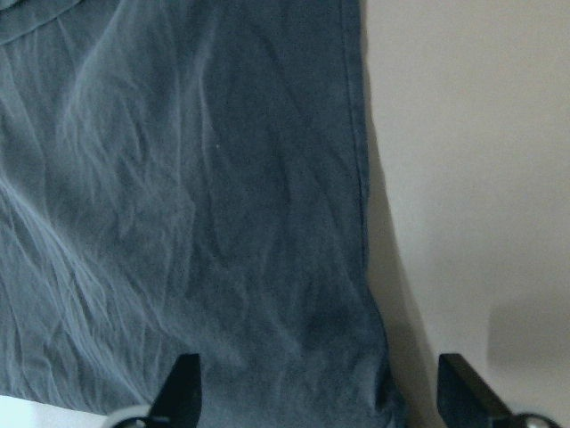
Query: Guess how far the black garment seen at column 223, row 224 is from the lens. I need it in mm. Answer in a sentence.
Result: It's roughly 190 mm from the lens.
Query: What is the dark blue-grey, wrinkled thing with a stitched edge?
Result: A piece of fabric, possibly a garment
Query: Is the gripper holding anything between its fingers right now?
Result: No, the gripper's fingers are open and nothing is gripped between them.
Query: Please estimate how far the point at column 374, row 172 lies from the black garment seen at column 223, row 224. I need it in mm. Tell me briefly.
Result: Estimated: 71 mm.
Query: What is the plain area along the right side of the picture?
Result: It is a smooth, pale surface that looks like a tabletop.
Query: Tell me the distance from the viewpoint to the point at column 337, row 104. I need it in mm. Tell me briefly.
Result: Maybe 174 mm.
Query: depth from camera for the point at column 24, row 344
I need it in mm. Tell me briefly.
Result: Approximately 266 mm.
